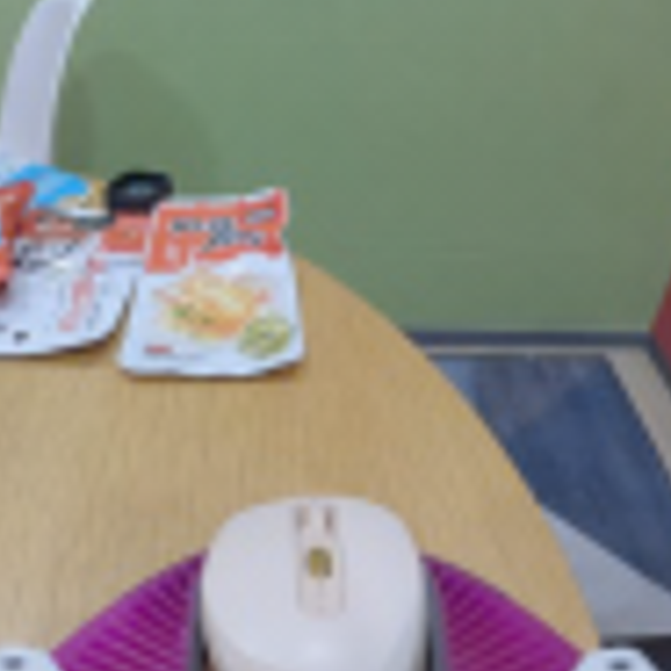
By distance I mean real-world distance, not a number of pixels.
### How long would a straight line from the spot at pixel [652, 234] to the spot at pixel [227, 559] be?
145 cm

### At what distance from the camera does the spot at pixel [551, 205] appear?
126 cm

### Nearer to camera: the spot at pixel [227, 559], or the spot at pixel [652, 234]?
the spot at pixel [227, 559]

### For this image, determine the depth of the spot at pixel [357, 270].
133 cm

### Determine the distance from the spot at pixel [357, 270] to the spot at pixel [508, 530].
112 cm

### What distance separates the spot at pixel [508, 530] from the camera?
23 cm

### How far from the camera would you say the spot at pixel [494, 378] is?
146 cm

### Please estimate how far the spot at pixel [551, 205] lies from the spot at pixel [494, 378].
43 cm

